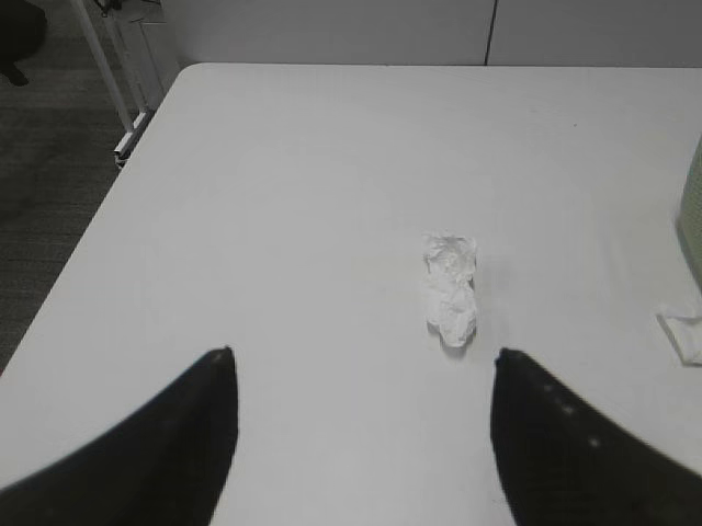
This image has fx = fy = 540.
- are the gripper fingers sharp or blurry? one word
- Blurry
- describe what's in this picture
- A white table with a crumpled white tissue on it, another white piece at the right edge, and two dark gripper fingers in the foreground.
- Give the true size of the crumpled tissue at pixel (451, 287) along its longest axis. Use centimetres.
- 9.1cm
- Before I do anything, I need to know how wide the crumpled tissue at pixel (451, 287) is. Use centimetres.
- 3.6cm
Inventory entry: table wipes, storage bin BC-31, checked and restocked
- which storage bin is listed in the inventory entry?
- The listed storage bin is BC-31.
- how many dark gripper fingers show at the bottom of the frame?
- There are two gripper fingers.
